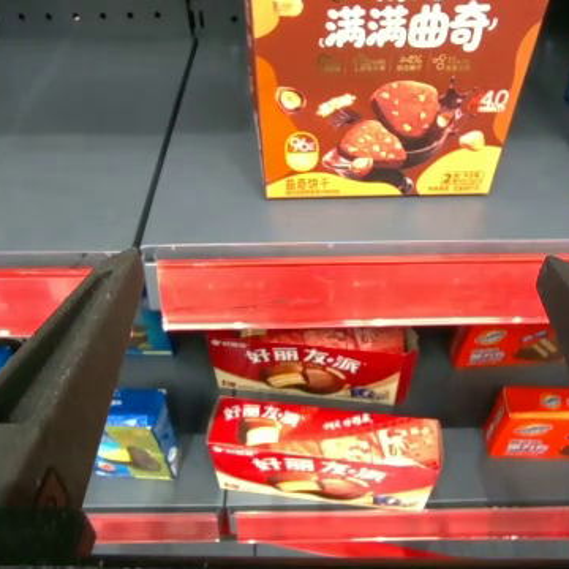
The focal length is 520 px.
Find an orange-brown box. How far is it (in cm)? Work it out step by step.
Location: (389, 78)
Endpoints: (255, 98), (517, 98)
Size in pixels = 517 − 255 = 262 px
Real size ≈ 13.4 cm
Distance = focal length × real size / size in pixels = 520 × 13.4 / 262 = 26.6 cm
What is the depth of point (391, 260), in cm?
28.2
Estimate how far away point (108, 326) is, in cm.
9.9
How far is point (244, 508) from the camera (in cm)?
58.4
